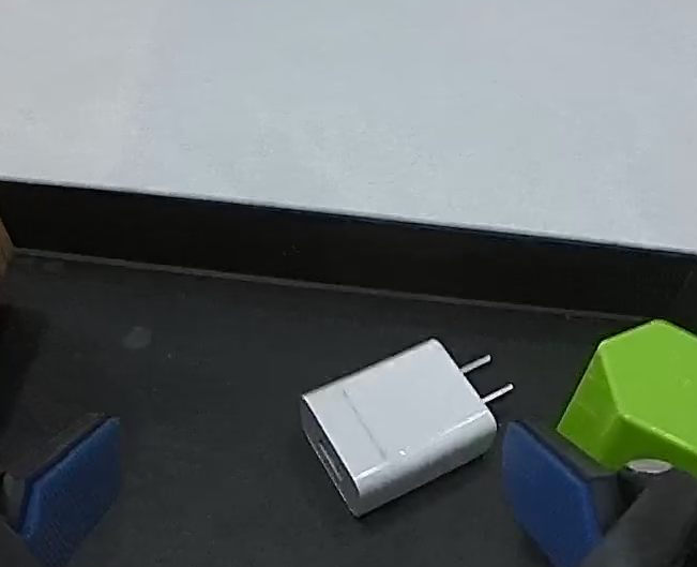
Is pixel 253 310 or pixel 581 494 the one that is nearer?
pixel 581 494

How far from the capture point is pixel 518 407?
0.809 feet

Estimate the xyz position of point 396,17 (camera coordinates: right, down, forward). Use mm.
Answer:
(26, -140, 407)

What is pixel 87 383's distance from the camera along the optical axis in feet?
0.811

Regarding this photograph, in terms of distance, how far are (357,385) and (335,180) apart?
116mm

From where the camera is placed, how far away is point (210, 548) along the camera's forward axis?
0.214m

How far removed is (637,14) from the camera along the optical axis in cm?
41.8

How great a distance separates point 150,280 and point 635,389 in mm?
168

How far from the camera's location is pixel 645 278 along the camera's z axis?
0.849ft

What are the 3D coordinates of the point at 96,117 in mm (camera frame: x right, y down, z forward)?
(-115, -75, 348)

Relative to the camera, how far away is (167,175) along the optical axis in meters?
0.322

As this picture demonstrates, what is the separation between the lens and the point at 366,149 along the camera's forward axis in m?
0.335

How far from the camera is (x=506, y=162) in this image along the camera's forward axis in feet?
1.083

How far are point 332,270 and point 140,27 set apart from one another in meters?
0.211

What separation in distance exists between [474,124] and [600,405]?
0.602ft

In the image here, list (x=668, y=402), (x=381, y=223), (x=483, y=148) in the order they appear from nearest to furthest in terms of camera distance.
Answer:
(x=668, y=402) → (x=381, y=223) → (x=483, y=148)

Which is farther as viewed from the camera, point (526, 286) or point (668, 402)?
point (526, 286)

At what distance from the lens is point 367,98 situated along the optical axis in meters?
0.359

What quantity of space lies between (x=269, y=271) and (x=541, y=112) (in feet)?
0.519

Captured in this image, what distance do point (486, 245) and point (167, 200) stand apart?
107mm

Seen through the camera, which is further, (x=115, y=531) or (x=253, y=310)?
(x=253, y=310)

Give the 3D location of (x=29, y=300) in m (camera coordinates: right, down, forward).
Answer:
(-0.113, 0.007, 0.268)

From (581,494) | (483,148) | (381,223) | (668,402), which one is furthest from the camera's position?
(483,148)
